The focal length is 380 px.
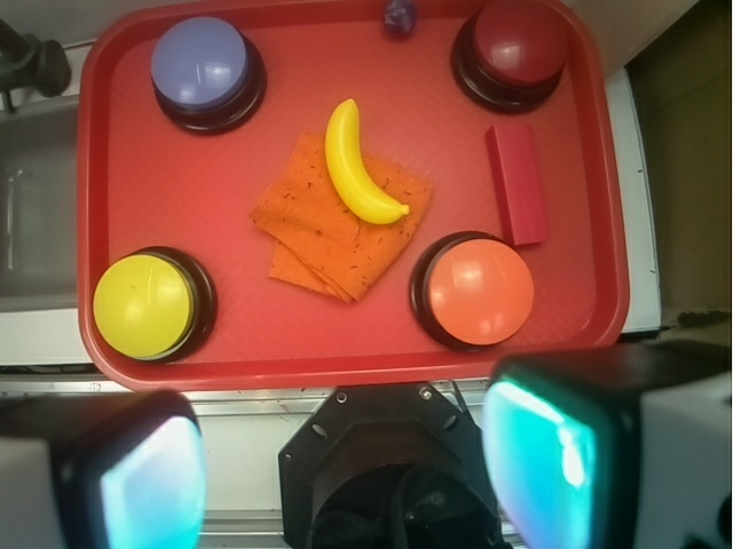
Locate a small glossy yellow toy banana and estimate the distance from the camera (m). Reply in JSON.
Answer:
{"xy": [356, 164], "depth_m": 0.256}

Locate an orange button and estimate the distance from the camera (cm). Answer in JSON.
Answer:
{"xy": [480, 292], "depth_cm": 24.4}

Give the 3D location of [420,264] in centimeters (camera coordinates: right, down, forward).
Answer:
(5.1, -1.1, 26.6)

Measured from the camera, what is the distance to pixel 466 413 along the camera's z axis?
26.0cm

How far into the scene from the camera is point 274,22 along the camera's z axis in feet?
0.956

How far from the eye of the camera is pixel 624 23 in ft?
0.768

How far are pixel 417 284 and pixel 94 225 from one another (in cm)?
24.5

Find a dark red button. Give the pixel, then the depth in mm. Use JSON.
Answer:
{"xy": [521, 44], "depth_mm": 255}

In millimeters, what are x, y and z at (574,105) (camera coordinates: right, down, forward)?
(179, -138, 286)

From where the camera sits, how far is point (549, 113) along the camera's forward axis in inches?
11.22

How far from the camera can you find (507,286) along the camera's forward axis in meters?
0.245

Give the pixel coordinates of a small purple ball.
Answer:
(400,15)

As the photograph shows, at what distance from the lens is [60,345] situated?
0.296 meters

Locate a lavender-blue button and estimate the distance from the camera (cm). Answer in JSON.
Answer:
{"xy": [203, 64], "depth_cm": 25.9}

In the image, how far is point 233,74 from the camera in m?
0.261

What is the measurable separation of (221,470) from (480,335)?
218mm

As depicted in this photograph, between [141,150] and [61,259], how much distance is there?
0.377 ft

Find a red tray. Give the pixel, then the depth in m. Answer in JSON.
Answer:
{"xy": [120, 172], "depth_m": 0.288}

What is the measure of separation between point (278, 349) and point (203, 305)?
6.2 centimetres

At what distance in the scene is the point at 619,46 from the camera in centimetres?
25.0
